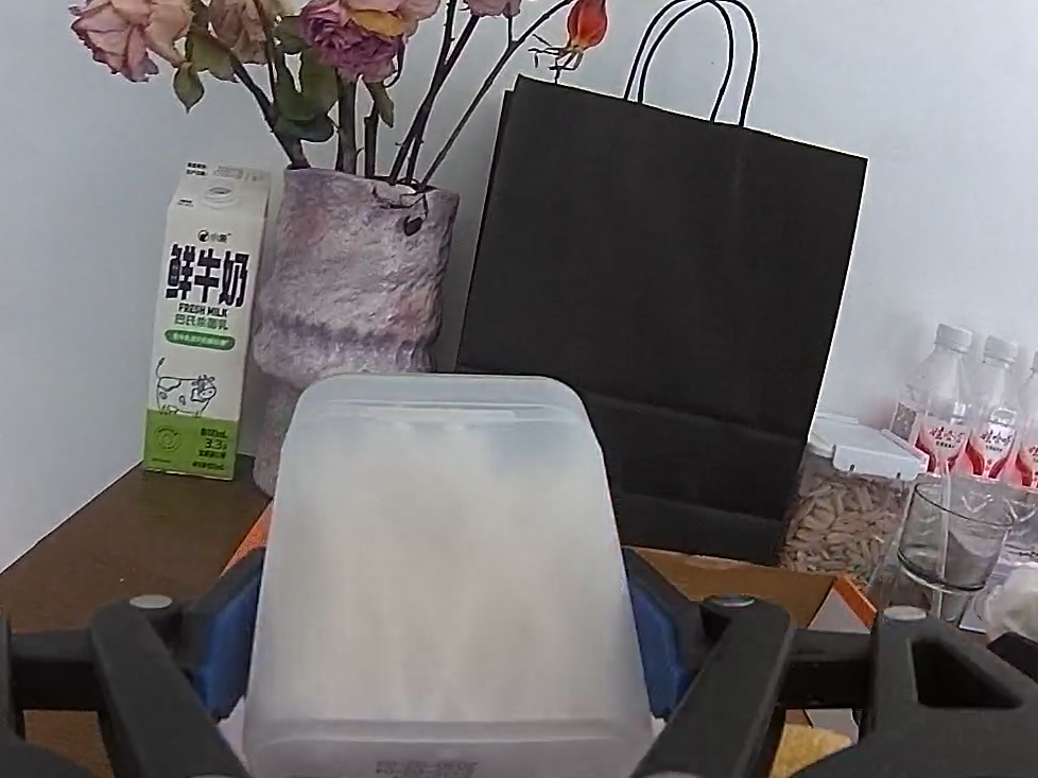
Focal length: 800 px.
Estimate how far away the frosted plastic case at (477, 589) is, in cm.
11.9
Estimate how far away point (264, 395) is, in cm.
57.8
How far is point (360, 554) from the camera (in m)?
0.116
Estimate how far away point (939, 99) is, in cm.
55.0
